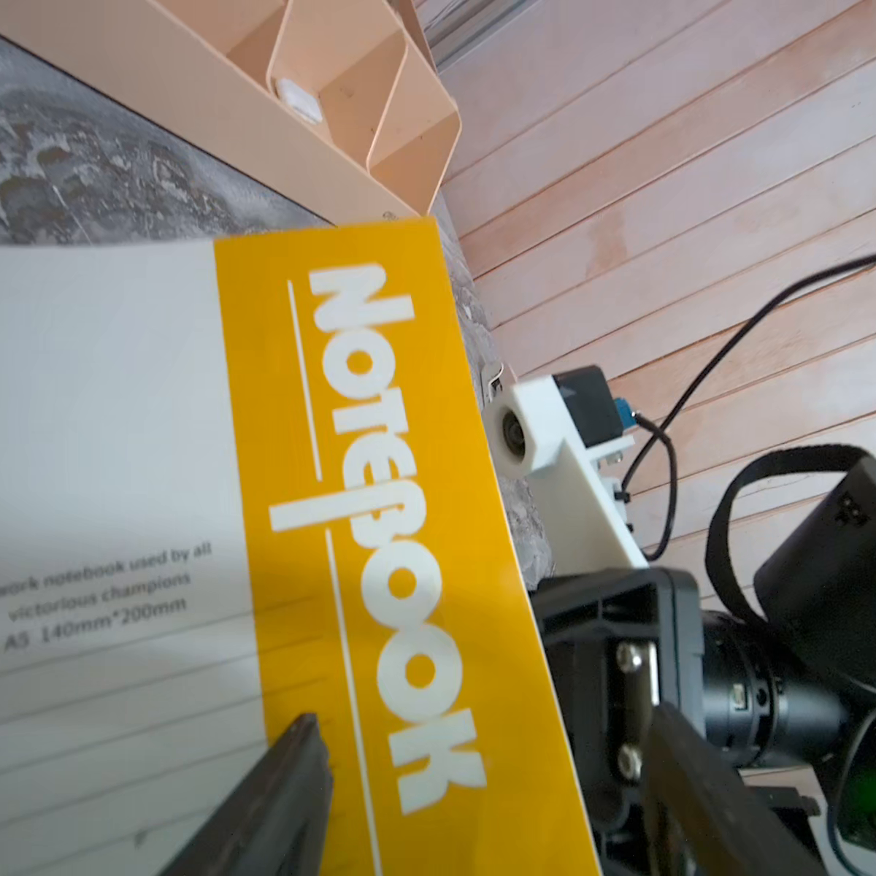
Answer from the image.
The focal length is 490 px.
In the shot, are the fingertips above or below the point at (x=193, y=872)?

above

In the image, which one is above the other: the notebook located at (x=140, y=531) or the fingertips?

the notebook located at (x=140, y=531)

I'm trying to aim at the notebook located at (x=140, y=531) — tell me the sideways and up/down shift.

left: 6.9 centimetres, then up: 3.0 centimetres

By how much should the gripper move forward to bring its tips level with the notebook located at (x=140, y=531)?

roughly 1.9 centimetres

